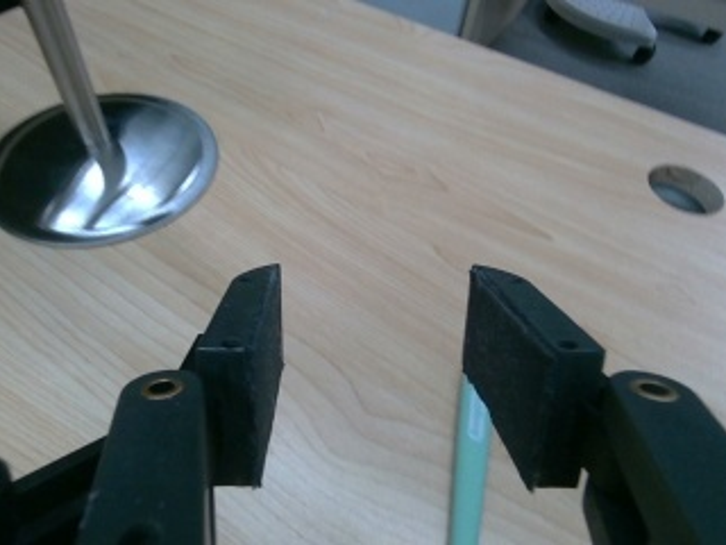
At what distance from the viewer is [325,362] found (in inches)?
9.57

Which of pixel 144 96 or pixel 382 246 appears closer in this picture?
pixel 382 246

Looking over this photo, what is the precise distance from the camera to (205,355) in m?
0.071

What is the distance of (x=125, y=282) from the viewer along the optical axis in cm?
25.8

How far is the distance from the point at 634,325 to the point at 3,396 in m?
0.319

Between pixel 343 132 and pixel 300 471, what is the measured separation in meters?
0.234

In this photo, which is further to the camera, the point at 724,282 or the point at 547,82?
the point at 547,82

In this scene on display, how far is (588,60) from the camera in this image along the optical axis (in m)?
1.595

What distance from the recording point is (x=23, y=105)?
0.340 m

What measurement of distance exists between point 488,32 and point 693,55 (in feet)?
2.289

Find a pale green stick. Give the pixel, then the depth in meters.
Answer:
(468, 475), 0.212 meters

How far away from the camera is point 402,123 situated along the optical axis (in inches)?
14.43

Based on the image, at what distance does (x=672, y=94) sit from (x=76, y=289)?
68.47 inches

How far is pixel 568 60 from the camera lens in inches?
62.47

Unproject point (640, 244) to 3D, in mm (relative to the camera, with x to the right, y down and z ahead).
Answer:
(172, -18, 315)

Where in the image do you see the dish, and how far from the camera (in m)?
(182, 169), 0.308 m

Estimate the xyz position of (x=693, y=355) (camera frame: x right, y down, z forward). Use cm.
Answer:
(17.3, 4.4, 26.9)

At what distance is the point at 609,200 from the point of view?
337 mm

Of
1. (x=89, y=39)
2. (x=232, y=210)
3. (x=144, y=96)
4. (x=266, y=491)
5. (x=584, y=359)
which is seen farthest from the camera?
(x=89, y=39)
